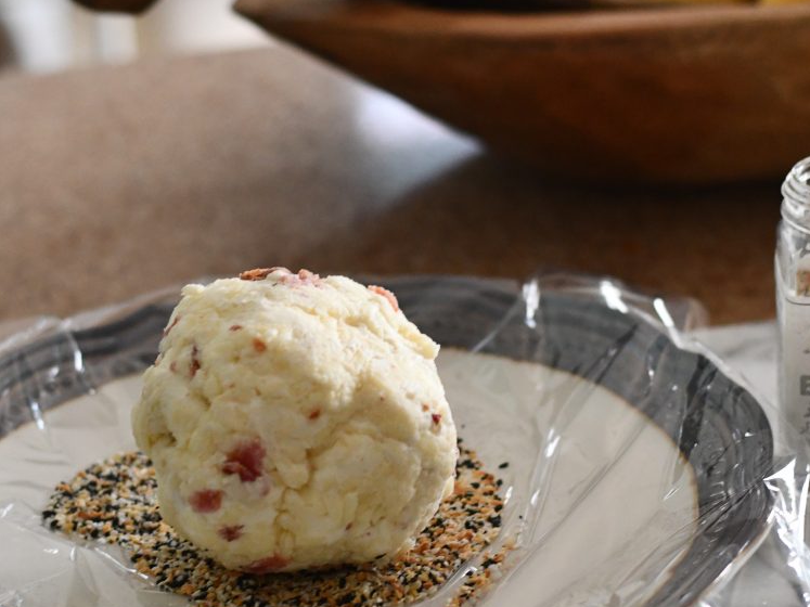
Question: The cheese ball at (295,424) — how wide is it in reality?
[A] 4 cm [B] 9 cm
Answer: B

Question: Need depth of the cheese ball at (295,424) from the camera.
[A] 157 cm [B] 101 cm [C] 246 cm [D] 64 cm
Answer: D

